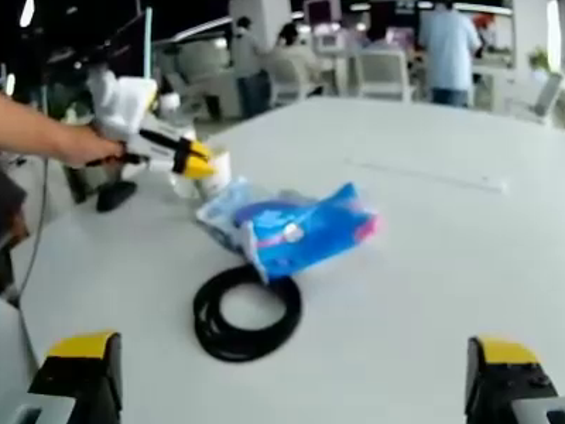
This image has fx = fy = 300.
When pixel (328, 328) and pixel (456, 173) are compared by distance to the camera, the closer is pixel (328, 328).
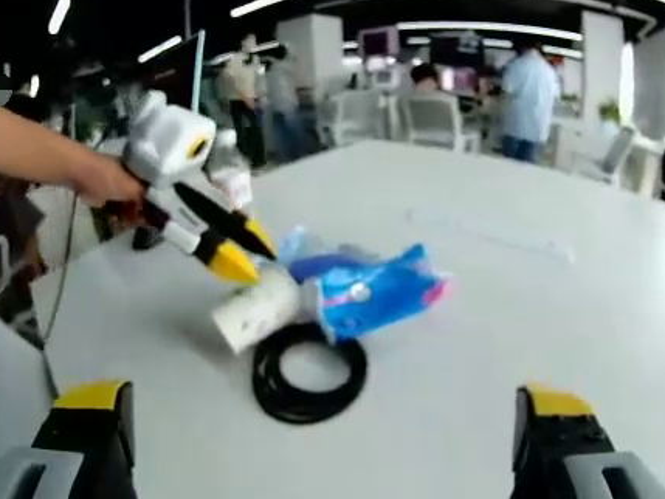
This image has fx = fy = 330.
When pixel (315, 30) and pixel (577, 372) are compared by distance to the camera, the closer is pixel (577, 372).
